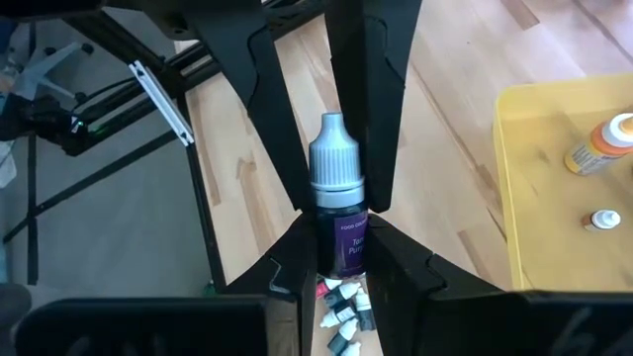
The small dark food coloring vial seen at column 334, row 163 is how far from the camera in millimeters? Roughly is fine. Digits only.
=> 86
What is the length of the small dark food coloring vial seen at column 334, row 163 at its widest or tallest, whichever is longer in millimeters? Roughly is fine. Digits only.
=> 47
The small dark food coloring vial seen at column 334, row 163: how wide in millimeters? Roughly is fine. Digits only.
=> 13
